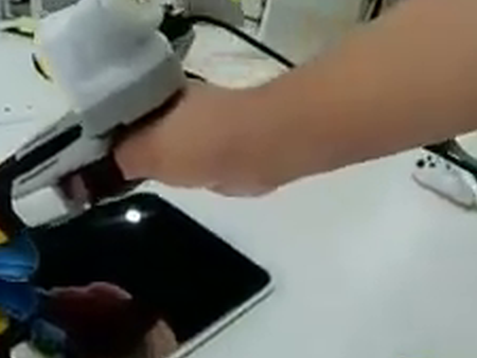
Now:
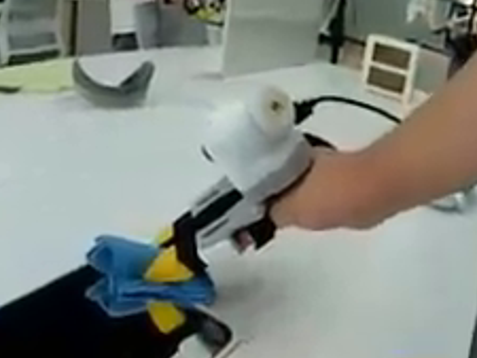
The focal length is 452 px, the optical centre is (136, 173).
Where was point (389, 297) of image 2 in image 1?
[414, 273]
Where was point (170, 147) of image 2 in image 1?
hidden
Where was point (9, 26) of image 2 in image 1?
out of view
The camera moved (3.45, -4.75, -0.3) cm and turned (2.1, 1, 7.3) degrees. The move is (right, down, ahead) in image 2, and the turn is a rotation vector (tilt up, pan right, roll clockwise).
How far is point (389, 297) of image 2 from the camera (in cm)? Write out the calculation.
In image 1: (414, 273)
Lens distortion: too large to triangulate
Depth: about 41.3 cm
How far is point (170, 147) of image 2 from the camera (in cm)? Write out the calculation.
In image 1: hidden, so can't triangulate
Depth: about 74.4 cm
